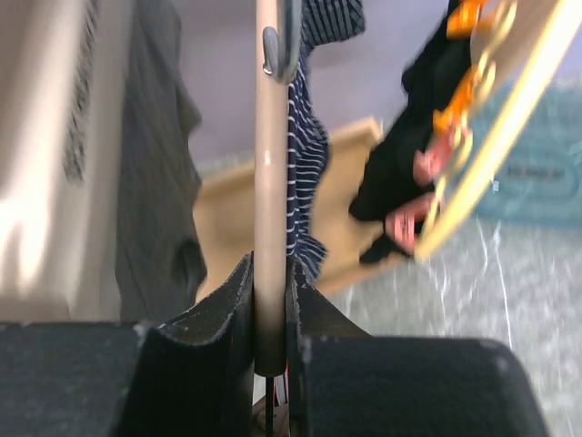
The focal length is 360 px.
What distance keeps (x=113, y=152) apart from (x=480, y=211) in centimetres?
63.0

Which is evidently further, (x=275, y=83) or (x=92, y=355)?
(x=275, y=83)

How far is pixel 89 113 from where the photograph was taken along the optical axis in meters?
0.130

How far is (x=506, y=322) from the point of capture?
1.852 feet

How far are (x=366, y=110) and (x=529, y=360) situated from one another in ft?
1.602

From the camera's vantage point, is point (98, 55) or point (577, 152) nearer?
point (98, 55)

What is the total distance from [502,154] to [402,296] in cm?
43.8

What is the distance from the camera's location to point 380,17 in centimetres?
45.2

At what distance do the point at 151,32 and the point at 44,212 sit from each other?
0.214m

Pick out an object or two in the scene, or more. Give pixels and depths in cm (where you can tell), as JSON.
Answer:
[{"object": "bar", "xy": [270, 181], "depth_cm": 11.6}, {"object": "metal clip", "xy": [282, 41], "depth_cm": 11.0}, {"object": "striped underwear", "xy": [306, 156]}]

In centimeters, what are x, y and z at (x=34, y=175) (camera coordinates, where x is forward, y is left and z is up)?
(10.3, 7.4, 1.3)

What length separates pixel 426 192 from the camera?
300 millimetres

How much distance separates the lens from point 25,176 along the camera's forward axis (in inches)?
3.98

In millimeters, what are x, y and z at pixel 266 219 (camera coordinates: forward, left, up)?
(117, 7, 0)

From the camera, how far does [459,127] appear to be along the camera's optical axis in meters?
0.238

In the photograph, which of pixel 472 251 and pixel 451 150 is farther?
pixel 472 251

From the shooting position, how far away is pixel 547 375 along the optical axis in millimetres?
542

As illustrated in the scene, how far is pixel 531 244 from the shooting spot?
2.008 ft
